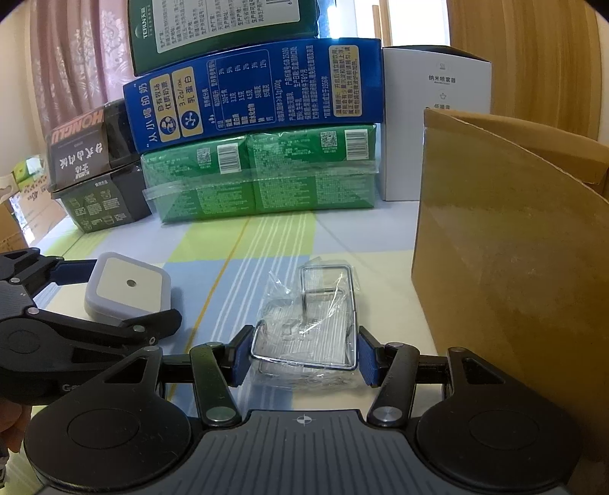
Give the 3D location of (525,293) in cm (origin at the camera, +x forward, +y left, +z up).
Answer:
(6.7, -6.8, -0.9)

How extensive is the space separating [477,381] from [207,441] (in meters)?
0.078

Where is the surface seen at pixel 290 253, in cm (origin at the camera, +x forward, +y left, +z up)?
(25.2, 1.1, 0.9)

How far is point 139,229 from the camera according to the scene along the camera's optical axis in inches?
12.88

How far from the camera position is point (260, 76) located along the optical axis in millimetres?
226

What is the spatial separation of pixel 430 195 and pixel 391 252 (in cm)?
9.5

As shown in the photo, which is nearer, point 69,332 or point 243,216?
point 69,332

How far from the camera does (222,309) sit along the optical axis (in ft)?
0.672

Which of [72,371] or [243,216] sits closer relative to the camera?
[72,371]

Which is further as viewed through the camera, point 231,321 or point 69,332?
point 231,321

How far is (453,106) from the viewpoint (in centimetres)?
24.0

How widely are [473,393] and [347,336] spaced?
7.4cm

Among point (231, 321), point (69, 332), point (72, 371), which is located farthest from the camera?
point (231, 321)

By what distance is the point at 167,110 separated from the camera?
24.6 cm

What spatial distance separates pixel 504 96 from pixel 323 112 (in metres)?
0.406

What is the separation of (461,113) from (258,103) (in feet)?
0.618

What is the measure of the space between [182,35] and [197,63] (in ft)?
0.129

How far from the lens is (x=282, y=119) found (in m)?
0.252

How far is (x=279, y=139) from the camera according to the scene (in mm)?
261

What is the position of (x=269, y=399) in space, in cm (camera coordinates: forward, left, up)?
(13.7, 1.8, -7.1)

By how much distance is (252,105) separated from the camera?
0.801ft

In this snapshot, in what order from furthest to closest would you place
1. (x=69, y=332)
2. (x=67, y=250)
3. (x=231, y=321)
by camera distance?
(x=67, y=250)
(x=231, y=321)
(x=69, y=332)

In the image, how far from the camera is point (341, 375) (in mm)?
124
